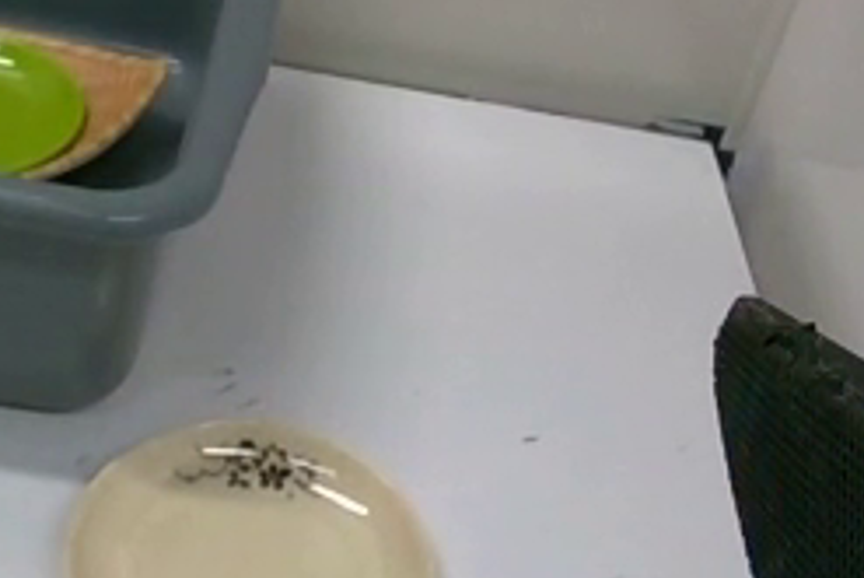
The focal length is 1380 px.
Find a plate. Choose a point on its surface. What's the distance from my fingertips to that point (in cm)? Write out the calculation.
Where the fingertips would meet: at (312, 325), depth: about 14.9 cm
Plate: at (253, 576), depth: about 56.3 cm
Ahead = object depth - fingertip depth = 56.3 - 14.9 = 41.4 cm
Right of the fingertips: about -4.1 cm
Down from the fingertips: about 15.6 cm
Distance = sqrt(ahead^2 + right^2 + down^2) = sqrt(41.4^2 + (-4.1)^2 + 15.6^2) = 44.4 cm
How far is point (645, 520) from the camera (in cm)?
63.2
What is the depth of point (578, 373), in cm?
70.4
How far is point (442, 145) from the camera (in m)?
0.852
